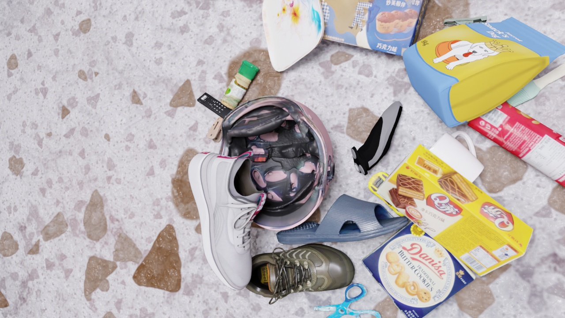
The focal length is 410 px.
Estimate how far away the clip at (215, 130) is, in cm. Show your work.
Opposite edges: (219, 117), (211, 139)
Actual size parallel to the image plane ≈ 5.5 cm
Size in pixels = √((219 − 211)² + (139 − 117)²) = 23 px
Depth = focal length × actual size ÷ size in pixels = 410 × 5.5 ÷ 23 = 98.0 cm
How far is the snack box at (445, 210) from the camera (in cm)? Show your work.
Opposite edges: (400, 164), (518, 258)
Actual size parallel to the image plane ≈ 25.9 cm
Size in pixels = √((518 − 400)² + (258 − 164)²) = 151 px
Depth = focal length × actual size ÷ size in pixels = 410 × 25.9 ÷ 151 = 70.3 cm
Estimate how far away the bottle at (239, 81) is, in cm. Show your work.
Opposite edges: (252, 63), (226, 106)
Actual size parallel to the image plane ≈ 11.3 cm
Size in pixels = √((252 − 226)² + (106 − 63)²) = 50 px
Depth = focal length × actual size ÷ size in pixels = 410 × 11.3 ÷ 50 = 92.7 cm
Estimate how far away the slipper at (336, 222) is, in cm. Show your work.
Opposite edges: (278, 232), (408, 223)
Actual size parallel to the image plane ≈ 25.2 cm
Size in pixels = √((408 − 278)² + (232 − 223)²) = 130 px
Depth = focal length × actual size ÷ size in pixels = 410 × 25.2 ÷ 130 = 79.5 cm
